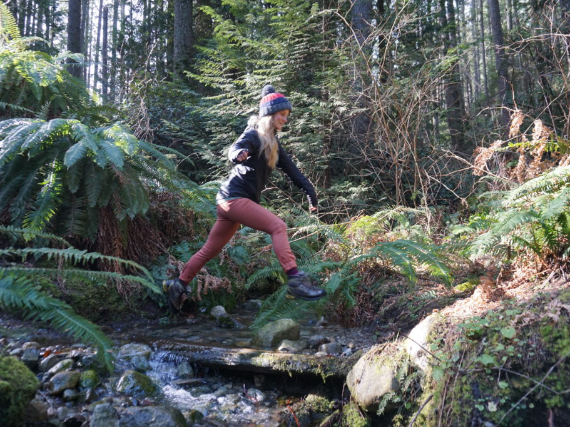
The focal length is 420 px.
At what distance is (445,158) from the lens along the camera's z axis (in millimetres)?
9214

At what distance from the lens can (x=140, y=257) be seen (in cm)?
534

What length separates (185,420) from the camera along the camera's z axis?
10.0 ft

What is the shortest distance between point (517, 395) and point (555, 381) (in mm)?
243

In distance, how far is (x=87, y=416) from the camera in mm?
2942

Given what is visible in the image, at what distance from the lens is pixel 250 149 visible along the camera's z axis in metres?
3.97

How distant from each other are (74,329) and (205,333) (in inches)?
95.7

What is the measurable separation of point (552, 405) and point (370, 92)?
6.26 m

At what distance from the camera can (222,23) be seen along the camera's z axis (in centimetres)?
1018

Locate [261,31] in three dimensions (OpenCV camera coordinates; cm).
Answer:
(-57, -451, 1048)

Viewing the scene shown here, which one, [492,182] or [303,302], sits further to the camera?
[492,182]

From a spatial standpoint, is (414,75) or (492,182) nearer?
(492,182)

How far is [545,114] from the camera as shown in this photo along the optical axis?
1033 cm

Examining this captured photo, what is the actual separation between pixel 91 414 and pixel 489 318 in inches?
114

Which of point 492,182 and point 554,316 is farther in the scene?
point 492,182

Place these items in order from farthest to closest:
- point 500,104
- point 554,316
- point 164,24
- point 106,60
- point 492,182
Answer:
point 106,60 > point 164,24 > point 500,104 > point 492,182 > point 554,316

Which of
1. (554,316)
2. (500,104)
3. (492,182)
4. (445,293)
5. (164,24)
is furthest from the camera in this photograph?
(164,24)

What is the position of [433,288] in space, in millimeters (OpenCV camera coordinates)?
(1678, 845, 4733)

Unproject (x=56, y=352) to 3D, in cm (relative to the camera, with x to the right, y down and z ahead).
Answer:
(-200, 123, 375)

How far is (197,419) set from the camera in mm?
3150

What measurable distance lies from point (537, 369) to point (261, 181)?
268 cm

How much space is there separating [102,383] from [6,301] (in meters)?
1.57

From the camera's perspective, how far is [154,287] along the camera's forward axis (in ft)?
10.9
